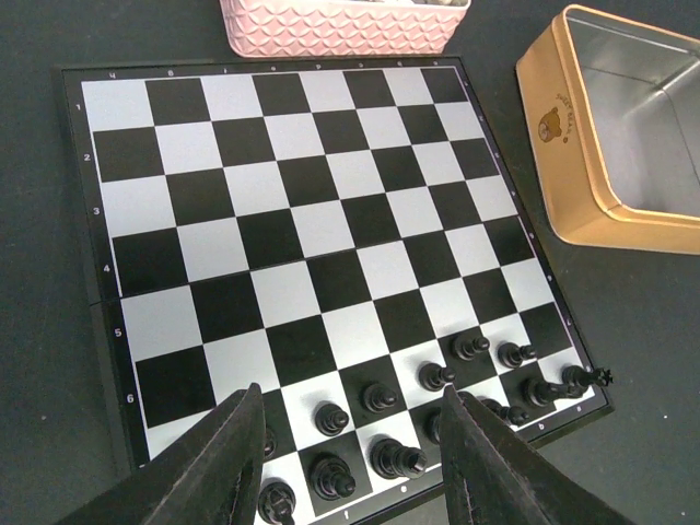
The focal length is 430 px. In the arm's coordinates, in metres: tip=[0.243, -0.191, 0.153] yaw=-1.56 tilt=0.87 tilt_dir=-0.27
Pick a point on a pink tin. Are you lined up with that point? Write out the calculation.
Pink tin: at (264, 27)
Where the gripper would land, going straight down: (274, 423)
Offset right in the picture: about -0.027 m
Offset up in the picture: about 0.236 m
Picture right, in the arm's axes = (cos(yaw), sin(yaw)) = (cos(-1.56), sin(-1.56)) = (0.011, -1.000)
Picture up, in the arm's axes = (-sin(yaw), cos(yaw)) = (1.000, 0.011)
Move = offset right * picture right + offset up * picture up = -0.027 * (0.011, -1.000) + 0.236 * (1.000, 0.011) = (0.236, 0.030) m
Target = tip + move = (0.243, -0.191) + (0.236, 0.030) = (0.479, -0.161) m
Length of the move = sqrt(0.236^2 + 0.030^2) = 0.238 m
Lined up (within 0.02 m)? 0.238 >= 0.02, so no
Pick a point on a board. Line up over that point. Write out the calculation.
Board: at (302, 223)
Where the gripper would land, going straight down: (274, 423)
Offset right in the picture: about 0.007 m
Offset up in the picture: about 0.109 m
Picture right, in the arm's axes = (cos(yaw), sin(yaw)) = (cos(-1.56), sin(-1.56)) = (0.011, -1.000)
Picture up, in the arm's axes = (-sin(yaw), cos(yaw)) = (1.000, 0.011)
Move = offset right * picture right + offset up * picture up = 0.007 * (0.011, -1.000) + 0.109 * (1.000, 0.011) = (0.109, -0.006) m
Target = tip + move = (0.243, -0.191) + (0.109, -0.006) = (0.352, -0.197) m
Length of the move = sqrt(0.109^2 + (-0.006)^2) = 0.109 m
Lined up to begin with (within 0.02 m)? 0.109 >= 0.02, so no
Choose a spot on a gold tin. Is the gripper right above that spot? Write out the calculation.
Gold tin: at (610, 82)
Where the gripper would land, going straight down: (274, 423)
Offset right in the picture: about 0.296 m
Offset up in the picture: about 0.309 m
Picture right, in the arm's axes = (cos(yaw), sin(yaw)) = (cos(-1.56), sin(-1.56)) = (0.011, -1.000)
Picture up, in the arm's axes = (-sin(yaw), cos(yaw)) = (1.000, 0.011)
Move = offset right * picture right + offset up * picture up = 0.296 * (0.011, -1.000) + 0.309 * (1.000, 0.011) = (0.312, -0.293) m
Target = tip + move = (0.243, -0.191) + (0.312, -0.293) = (0.555, -0.484) m
Length of the move = sqrt(0.312^2 + (-0.293)^2) = 0.428 m
Lined up (within 0.02 m)? 0.428 >= 0.02, so no
